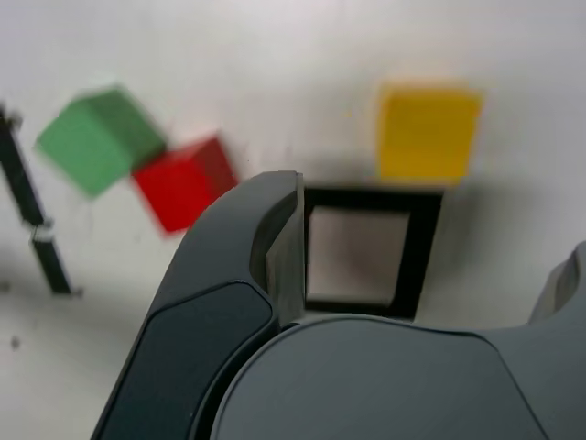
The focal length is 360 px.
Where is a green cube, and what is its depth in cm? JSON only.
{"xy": [101, 137], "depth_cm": 18.0}
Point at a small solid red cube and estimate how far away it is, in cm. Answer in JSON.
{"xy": [179, 183], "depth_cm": 19.1}
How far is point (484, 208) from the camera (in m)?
0.203
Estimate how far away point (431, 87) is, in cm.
17.6
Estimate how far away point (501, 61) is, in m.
0.167
